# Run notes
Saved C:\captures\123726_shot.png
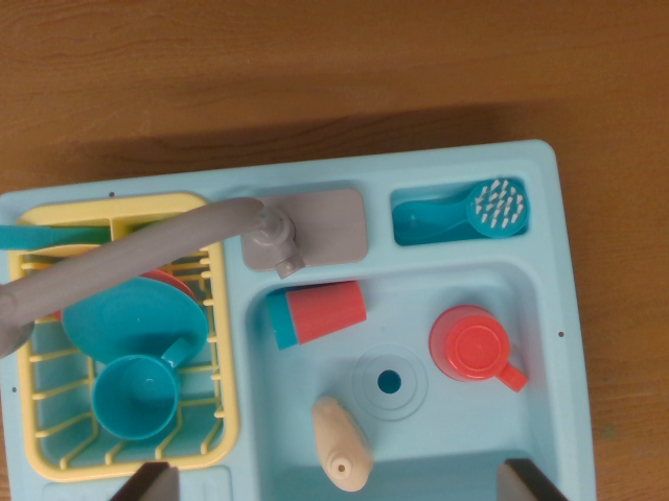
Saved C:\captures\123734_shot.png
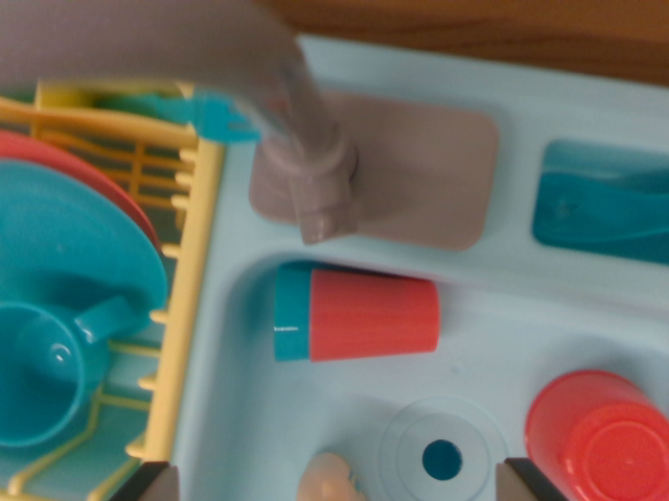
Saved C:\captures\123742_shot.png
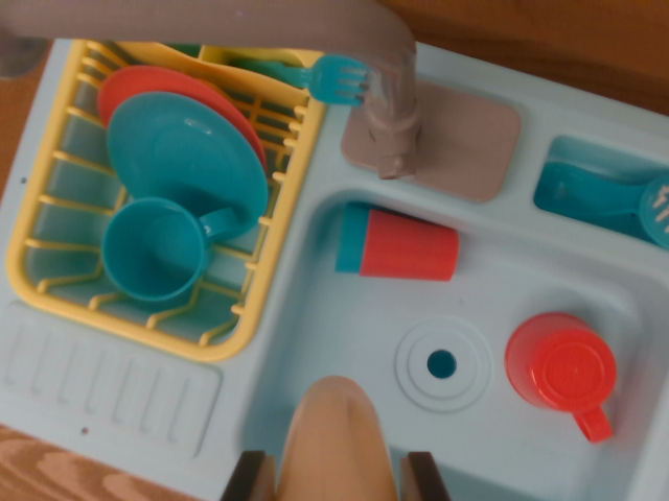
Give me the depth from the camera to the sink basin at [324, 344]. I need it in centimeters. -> 40.2
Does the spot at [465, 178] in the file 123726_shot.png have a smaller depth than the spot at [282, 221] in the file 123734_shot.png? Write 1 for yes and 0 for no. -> 0
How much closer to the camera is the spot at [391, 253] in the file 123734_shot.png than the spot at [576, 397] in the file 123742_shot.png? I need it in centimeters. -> 11.0
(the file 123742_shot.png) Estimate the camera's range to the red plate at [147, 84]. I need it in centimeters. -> 33.6
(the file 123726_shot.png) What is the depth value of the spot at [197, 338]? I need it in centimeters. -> 47.0
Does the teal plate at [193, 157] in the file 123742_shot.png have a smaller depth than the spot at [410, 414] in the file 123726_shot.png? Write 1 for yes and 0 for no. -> 1
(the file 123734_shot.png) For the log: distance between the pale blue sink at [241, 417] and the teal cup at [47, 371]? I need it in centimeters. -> 9.4
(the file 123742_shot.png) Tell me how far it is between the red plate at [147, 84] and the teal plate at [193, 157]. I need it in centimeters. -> 5.0
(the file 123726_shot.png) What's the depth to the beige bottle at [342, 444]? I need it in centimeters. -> 40.9
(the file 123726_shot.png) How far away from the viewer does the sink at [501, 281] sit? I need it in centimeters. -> 48.6
